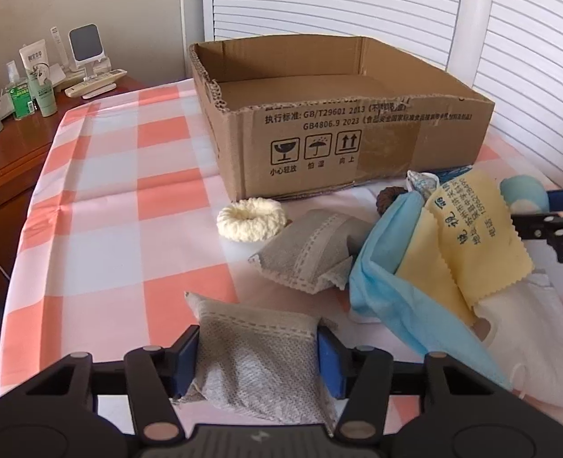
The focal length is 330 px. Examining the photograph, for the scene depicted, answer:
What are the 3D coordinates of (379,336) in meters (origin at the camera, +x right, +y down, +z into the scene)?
(0.056, 0.059, 0.175)

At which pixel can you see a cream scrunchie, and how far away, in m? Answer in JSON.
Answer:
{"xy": [250, 221], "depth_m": 0.206}

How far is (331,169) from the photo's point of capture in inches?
9.70

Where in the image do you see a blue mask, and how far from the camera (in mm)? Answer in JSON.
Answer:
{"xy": [379, 275], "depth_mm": 145}

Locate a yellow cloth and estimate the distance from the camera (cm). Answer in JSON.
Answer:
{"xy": [474, 231], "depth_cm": 17.7}

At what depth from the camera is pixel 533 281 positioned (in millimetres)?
203

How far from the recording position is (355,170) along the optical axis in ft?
0.84

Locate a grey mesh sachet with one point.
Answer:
(255,342)

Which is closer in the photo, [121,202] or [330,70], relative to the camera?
[121,202]

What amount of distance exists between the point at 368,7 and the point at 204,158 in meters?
0.50

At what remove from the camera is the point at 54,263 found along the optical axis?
0.634 ft

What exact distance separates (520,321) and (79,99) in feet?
2.47

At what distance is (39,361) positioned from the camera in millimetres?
141

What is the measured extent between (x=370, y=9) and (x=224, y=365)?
659mm

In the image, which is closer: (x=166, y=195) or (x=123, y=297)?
(x=123, y=297)

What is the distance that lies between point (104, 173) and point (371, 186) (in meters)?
0.23

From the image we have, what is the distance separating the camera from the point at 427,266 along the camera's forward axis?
18.2cm

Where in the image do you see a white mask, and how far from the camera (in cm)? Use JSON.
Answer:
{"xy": [533, 347], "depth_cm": 13.1}

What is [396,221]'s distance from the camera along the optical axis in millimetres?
183

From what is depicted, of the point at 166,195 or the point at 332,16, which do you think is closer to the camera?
the point at 166,195

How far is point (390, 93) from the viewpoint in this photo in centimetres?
40.0

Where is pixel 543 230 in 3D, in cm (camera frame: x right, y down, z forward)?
(17.9, -0.3, 17.6)
